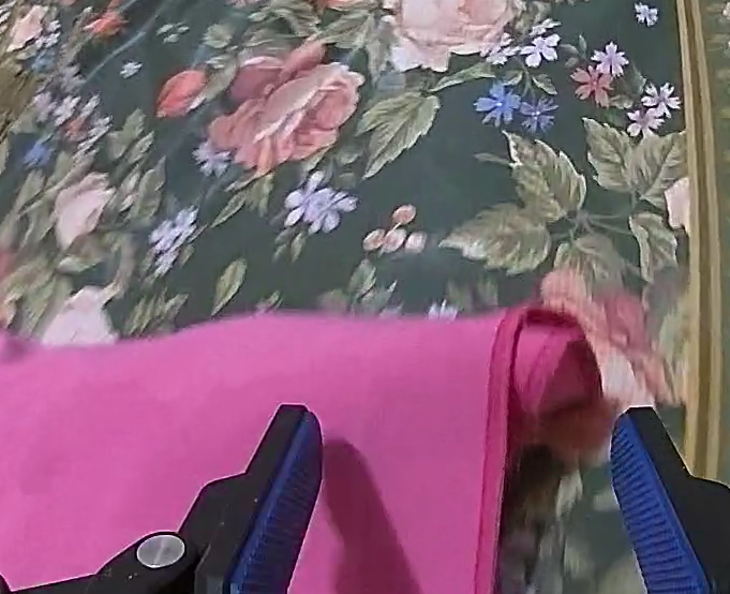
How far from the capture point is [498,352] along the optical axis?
0.431ft

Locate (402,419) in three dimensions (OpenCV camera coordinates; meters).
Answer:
(0.007, 0.025, 0.136)

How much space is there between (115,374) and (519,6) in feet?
0.669

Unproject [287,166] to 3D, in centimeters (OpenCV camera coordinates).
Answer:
(-2.9, -4.8, 24.4)

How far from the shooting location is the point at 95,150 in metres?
0.298

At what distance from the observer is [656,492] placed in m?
0.086

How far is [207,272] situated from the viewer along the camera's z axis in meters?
0.236

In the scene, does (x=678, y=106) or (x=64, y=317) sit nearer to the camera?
(x=678, y=106)

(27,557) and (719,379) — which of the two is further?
(27,557)

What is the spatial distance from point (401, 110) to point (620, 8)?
0.094 meters

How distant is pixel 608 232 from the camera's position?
18.5 centimetres

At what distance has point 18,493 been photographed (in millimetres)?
185

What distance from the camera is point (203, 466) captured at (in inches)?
6.06

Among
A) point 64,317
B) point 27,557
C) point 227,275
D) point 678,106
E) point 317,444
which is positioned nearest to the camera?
point 317,444

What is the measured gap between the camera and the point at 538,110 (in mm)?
210

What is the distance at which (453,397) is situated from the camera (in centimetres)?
13.3

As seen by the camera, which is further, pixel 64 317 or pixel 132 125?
pixel 132 125

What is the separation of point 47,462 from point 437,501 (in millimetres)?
125

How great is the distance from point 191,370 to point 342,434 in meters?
0.050

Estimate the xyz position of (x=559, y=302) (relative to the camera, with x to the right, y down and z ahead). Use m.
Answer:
(0.054, 0.002, 0.178)

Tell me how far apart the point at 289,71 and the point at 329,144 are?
4.6cm

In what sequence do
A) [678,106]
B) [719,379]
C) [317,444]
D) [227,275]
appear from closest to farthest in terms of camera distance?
[317,444] < [719,379] < [678,106] < [227,275]

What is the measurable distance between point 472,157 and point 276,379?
10.1 cm
